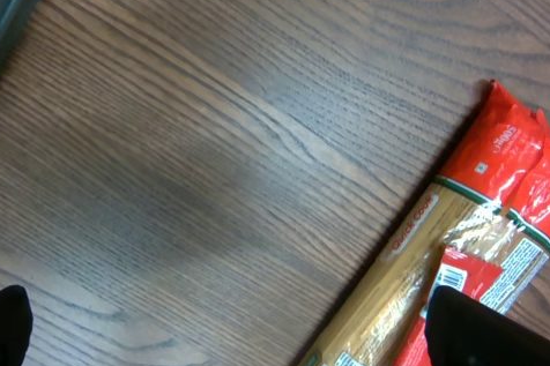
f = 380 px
The separation between the fingertips and the red packet at <469, 275> measures 17.8 centimeters.
The straight-line distance between the gripper tips and the pasta package at <500, 206> is 19.4 centimeters.
